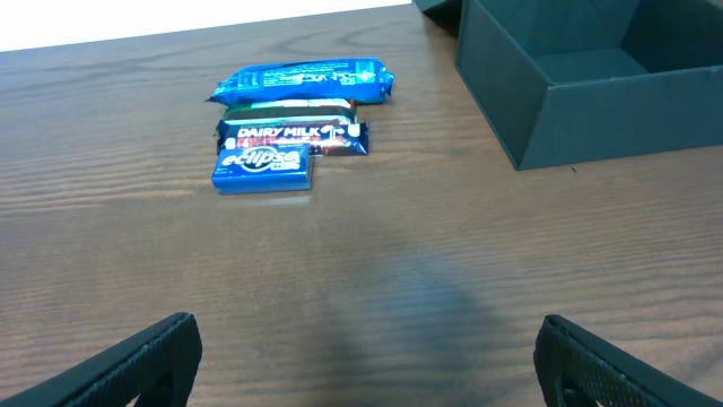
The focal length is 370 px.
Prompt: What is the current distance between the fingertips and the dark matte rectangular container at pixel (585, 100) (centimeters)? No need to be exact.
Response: Around 25cm to the dark matte rectangular container at pixel (585, 100).

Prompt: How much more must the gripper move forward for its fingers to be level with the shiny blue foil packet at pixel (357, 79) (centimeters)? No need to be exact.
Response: Around 30cm forward.

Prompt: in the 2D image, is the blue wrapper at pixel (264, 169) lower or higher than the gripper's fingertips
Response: The blue wrapper at pixel (264, 169) is higher in the 2D image.

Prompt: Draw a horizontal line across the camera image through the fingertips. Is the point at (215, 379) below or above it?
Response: The point at (215, 379) appears below the fingertips in the camera image.

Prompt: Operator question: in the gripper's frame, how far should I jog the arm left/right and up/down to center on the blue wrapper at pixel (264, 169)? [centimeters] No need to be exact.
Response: To line the gripper up with the blue wrapper at pixel (264, 169) in its own frame, it should move 8cm left and 3cm down.

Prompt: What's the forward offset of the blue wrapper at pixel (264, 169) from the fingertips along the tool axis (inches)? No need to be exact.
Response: I'd say 8in.

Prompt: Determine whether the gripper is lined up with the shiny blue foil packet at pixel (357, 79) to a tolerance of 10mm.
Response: no

